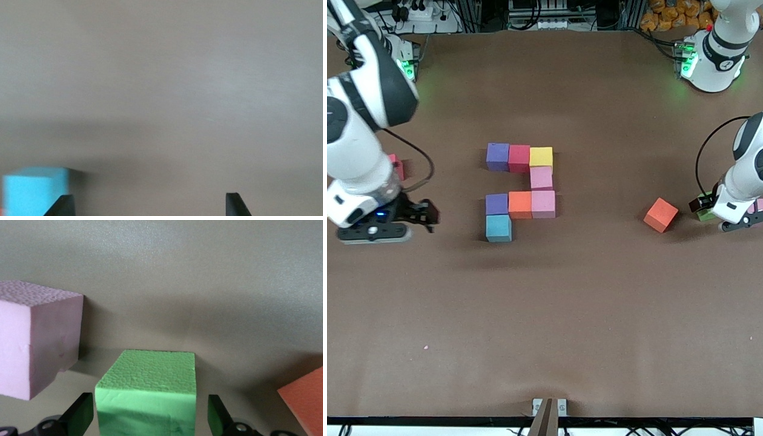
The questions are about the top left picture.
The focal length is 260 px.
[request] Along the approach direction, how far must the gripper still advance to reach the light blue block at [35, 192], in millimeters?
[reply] 166 mm
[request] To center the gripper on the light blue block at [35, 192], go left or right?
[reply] Left
